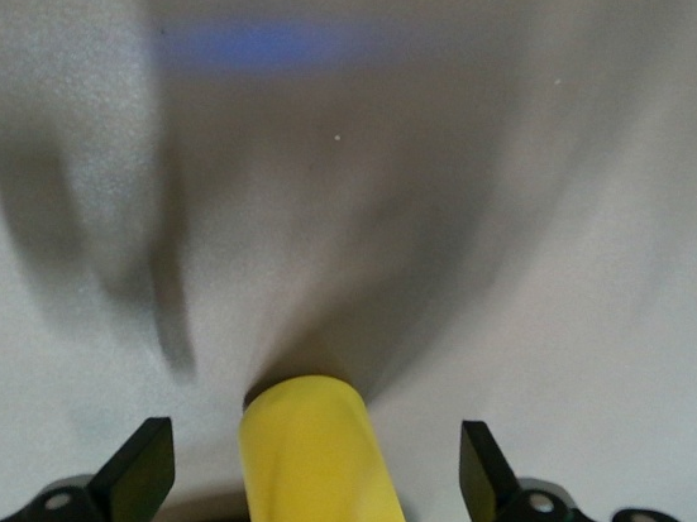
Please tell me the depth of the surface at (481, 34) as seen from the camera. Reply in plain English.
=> The surface at (481, 34) is at a depth of 0.109 m.
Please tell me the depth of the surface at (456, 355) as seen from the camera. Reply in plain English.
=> The surface at (456, 355) is at a depth of 0.184 m.
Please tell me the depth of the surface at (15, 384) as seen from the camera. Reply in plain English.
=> The surface at (15, 384) is at a depth of 0.149 m.
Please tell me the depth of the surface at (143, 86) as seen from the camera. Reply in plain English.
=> The surface at (143, 86) is at a depth of 0.102 m.
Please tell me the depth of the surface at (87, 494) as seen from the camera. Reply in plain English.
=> The surface at (87, 494) is at a depth of 0.110 m.
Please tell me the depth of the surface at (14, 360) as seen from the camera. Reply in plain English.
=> The surface at (14, 360) is at a depth of 0.143 m.
